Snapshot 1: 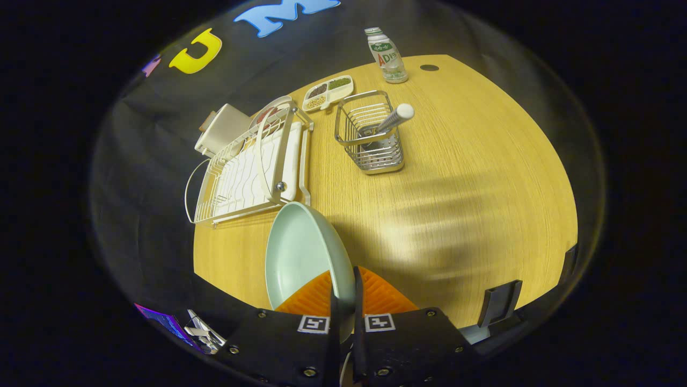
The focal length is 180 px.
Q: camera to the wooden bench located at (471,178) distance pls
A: approx. 202mm
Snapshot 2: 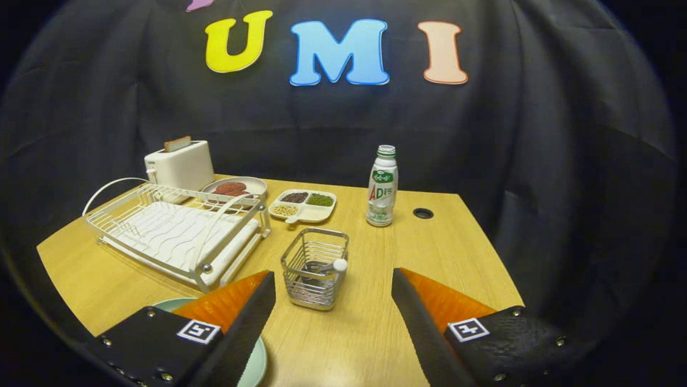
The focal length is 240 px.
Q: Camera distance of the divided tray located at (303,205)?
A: approx. 586mm
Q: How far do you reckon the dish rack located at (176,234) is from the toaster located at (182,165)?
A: approx. 254mm
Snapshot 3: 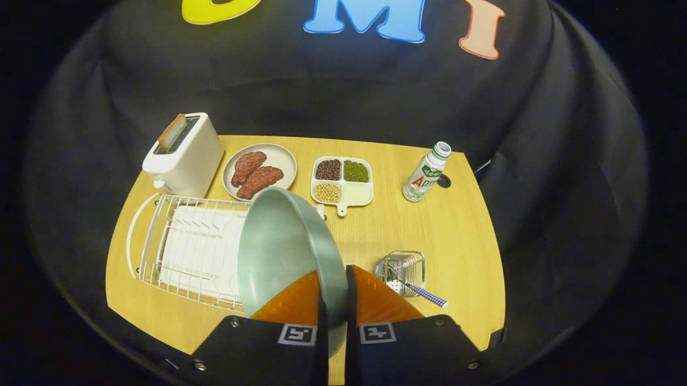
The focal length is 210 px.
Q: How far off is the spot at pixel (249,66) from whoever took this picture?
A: approx. 459mm
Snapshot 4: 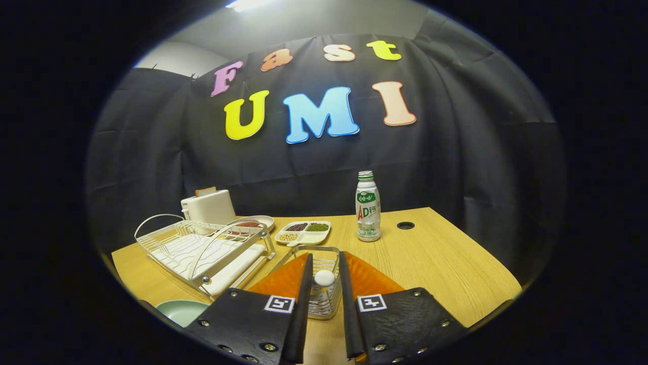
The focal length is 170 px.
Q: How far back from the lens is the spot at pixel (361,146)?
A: approx. 697mm
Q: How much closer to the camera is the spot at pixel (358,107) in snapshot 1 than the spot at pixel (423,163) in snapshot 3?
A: 98mm
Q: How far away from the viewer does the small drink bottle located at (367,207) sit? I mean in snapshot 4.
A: approx. 379mm
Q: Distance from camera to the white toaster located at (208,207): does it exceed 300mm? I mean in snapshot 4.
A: yes
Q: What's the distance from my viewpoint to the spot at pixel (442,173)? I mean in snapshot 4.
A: approx. 645mm
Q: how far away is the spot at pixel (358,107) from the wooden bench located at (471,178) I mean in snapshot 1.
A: approx. 289mm
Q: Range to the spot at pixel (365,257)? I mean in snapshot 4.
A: approx. 325mm
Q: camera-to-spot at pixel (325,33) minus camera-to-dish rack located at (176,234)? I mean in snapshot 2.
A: approx. 214mm
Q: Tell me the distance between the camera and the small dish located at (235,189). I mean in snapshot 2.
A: approx. 669mm
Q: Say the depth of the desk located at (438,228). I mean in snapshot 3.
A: approx. 505mm
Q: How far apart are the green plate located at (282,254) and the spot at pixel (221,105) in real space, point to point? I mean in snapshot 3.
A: approx. 629mm
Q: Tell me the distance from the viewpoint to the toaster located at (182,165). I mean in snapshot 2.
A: approx. 553mm
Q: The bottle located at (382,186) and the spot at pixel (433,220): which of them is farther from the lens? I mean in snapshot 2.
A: the spot at pixel (433,220)
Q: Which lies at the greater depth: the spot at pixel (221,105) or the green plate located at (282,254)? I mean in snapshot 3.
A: the spot at pixel (221,105)
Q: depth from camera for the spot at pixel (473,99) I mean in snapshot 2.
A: approx. 677mm
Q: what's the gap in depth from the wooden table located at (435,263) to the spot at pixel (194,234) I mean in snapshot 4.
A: approx. 180mm
